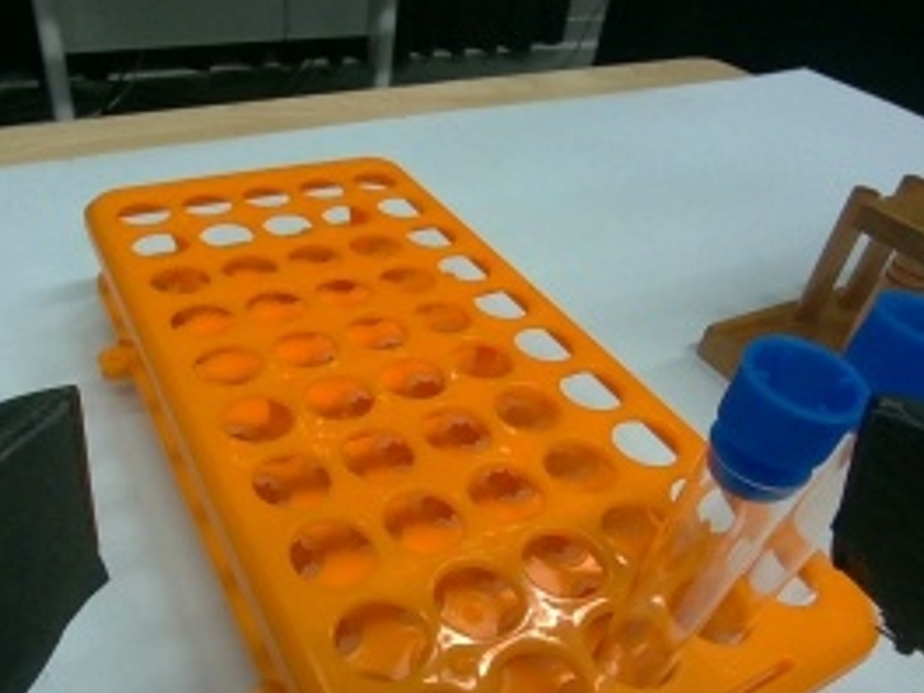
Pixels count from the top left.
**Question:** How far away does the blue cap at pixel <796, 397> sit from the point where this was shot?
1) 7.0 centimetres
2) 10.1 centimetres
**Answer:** 2

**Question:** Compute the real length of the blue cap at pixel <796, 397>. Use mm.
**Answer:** 23 millimetres

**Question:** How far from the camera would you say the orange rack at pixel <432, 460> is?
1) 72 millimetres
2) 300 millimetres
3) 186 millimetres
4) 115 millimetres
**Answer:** 3

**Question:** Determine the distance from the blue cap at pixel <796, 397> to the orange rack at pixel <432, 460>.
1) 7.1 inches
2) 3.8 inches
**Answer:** 2

